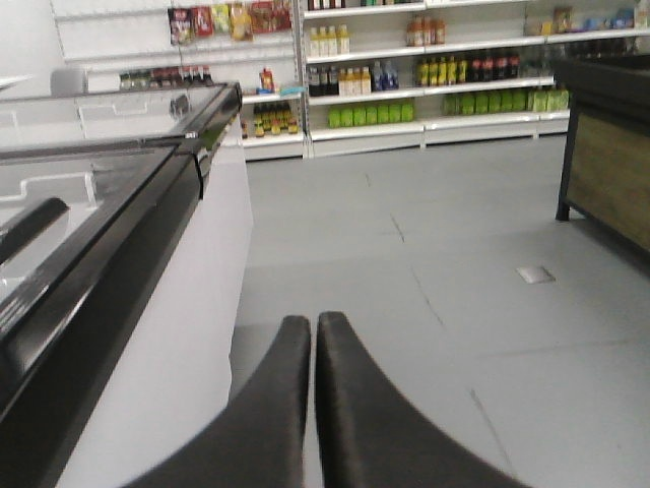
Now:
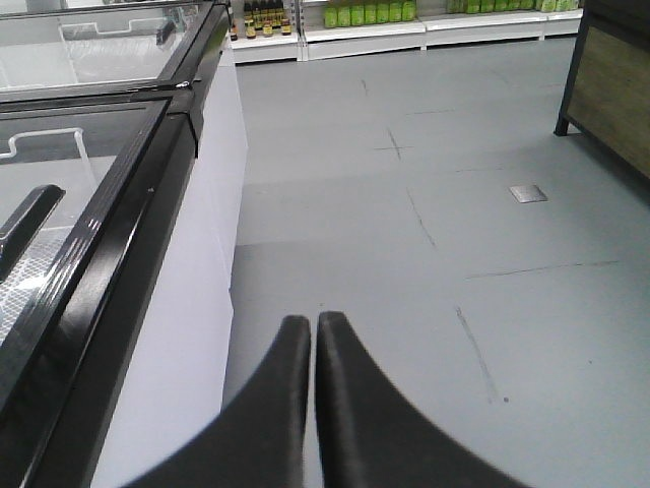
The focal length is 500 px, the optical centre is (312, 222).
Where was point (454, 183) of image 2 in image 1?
[459, 263]
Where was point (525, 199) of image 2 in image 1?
[533, 280]
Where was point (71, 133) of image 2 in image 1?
[81, 177]
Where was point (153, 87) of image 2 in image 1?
[163, 138]
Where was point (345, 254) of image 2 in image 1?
hidden
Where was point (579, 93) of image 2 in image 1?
[576, 178]
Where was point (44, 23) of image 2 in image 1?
[63, 105]
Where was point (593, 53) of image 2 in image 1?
[585, 138]
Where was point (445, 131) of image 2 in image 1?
[447, 217]
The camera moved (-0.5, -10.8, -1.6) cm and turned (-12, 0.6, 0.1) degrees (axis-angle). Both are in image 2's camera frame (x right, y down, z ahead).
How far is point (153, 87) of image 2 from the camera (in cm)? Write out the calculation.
Same point in image 1: (163, 138)
Lens distortion: small
With the camera's turn undone = (163, 138) rotated by (12, -0.6, -0.1) degrees = (148, 24)
Disparity in y = 24 - 87 = -63 px
Pixels from centre = 24 - 222 = -198 px
Depth = (focal length · move down - pixels from centre · move ahead) / disparity = (500 · (-10.8) - (-198) · (-1.6)) / (-63) = (-5400 - 316.8) / (-63) = -5716.8 / (-63) = 90.7 cm
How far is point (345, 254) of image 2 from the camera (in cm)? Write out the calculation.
Same point in image 1: hidden, so can't triangulate
Depth ≈ 179.7 cm
